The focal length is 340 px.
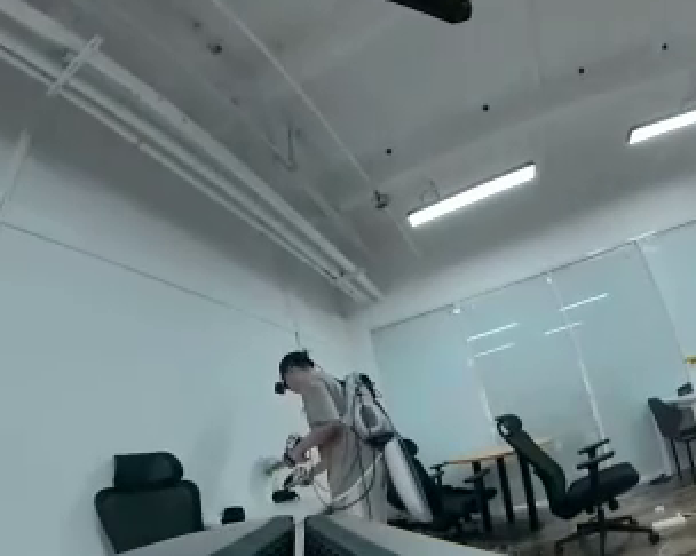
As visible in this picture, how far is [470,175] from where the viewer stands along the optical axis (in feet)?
13.030

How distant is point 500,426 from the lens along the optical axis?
230.2 centimetres

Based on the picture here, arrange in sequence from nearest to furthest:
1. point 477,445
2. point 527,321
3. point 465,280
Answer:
point 477,445 → point 527,321 → point 465,280

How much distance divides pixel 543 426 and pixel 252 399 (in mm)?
3002

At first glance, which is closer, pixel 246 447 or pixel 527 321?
pixel 246 447

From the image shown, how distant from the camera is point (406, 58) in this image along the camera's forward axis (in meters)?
2.800

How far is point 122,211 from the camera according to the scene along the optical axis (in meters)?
1.800

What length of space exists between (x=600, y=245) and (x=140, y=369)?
4.582 metres

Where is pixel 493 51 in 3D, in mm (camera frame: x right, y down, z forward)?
(1308, -2029, 2870)

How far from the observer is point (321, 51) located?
248.6 centimetres

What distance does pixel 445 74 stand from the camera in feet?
9.873

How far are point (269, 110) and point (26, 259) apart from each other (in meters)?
2.328

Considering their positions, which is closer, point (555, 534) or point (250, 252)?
point (555, 534)

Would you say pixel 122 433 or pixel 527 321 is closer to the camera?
pixel 122 433

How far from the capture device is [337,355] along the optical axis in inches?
152.76

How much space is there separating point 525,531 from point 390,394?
2.111 meters

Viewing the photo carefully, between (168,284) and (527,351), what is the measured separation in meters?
3.563

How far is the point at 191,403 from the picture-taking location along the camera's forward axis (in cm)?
169.0

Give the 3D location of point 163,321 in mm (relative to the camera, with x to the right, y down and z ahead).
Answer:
(-1031, 218, 1766)

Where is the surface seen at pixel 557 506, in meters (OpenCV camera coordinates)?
(1.369, 1.340, 1.738)

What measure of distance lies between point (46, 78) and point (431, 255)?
13.400 feet

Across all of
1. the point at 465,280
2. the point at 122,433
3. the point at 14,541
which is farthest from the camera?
the point at 465,280

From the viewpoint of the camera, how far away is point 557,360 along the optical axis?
11.335 feet
